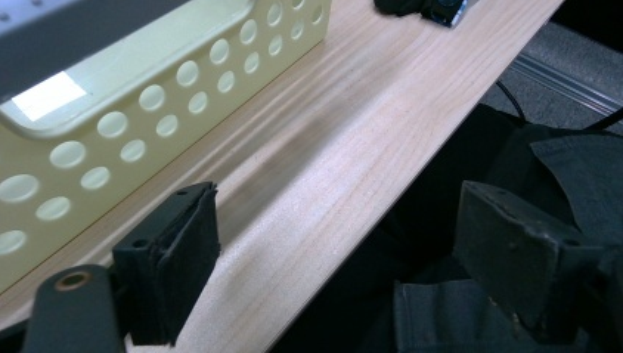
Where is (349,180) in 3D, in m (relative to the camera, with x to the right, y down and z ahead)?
(0.016, 0.002, 0.138)

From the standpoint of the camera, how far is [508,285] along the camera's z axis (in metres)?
0.075

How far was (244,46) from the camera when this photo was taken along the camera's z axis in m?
0.128

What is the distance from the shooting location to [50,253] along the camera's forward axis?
0.375 feet

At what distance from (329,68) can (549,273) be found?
0.136 meters

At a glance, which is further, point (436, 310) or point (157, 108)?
point (436, 310)

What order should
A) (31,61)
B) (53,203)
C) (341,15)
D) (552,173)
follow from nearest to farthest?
(31,61)
(53,203)
(341,15)
(552,173)

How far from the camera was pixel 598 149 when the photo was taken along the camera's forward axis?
0.815ft

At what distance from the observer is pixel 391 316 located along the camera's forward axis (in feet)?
0.692

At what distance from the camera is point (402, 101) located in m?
0.162

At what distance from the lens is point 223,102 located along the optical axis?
141 mm

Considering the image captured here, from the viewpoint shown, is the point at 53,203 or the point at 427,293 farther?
the point at 427,293

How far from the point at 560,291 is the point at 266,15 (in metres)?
0.127

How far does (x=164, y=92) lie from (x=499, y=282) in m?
0.116

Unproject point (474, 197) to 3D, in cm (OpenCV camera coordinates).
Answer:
(4.5, 0.6, 8.7)

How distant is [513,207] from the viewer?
0.078 meters

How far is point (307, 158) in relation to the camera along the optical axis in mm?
142

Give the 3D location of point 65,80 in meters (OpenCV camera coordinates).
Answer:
(-0.119, -0.046, 0.153)

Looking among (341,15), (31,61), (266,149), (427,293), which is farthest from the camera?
(427,293)

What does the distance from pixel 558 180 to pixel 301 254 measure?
0.228m

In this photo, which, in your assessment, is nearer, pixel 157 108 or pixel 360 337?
pixel 157 108

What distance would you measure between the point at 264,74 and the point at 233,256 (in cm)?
8.6

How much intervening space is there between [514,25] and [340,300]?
0.679 feet
